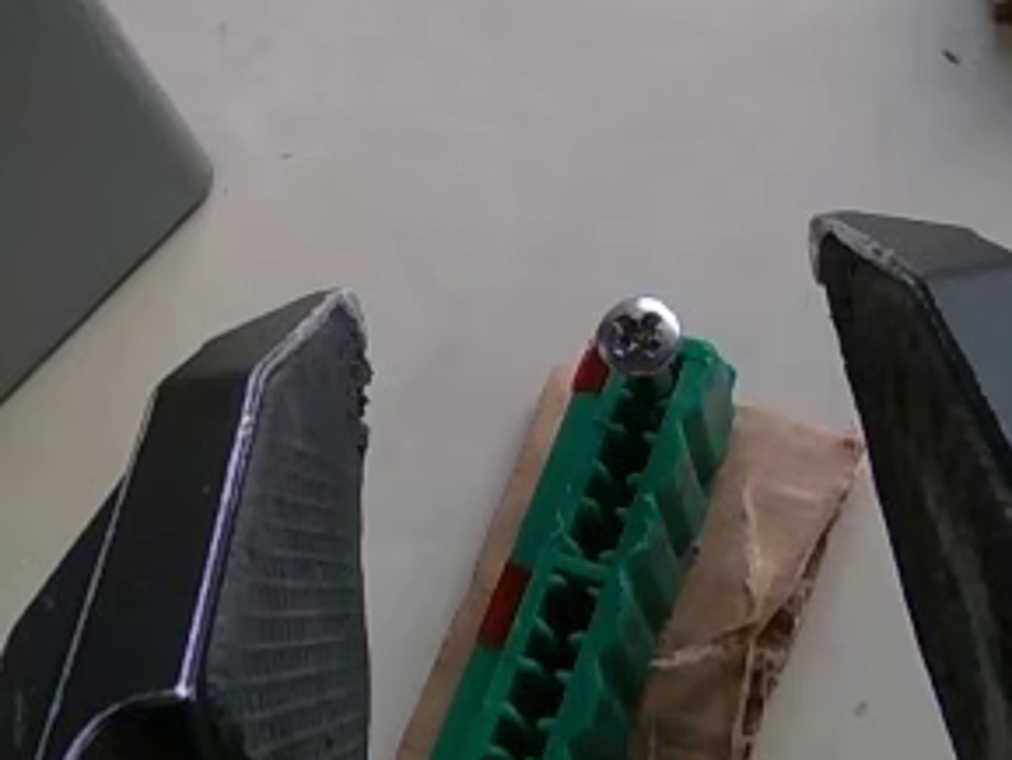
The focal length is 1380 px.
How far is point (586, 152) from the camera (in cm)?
15.6
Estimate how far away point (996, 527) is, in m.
0.069
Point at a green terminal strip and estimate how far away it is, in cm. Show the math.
Location: (534, 740)
Edge pixels: (493, 596), (649, 650)
Size in the image = √((649 − 493)² + (650 − 596)²) = 165 px
True size ≈ 1.4 cm
Depth = focal length × true size / size in the image = 1380 × 1.4 / 165 = 11.7 cm
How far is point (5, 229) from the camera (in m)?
0.145
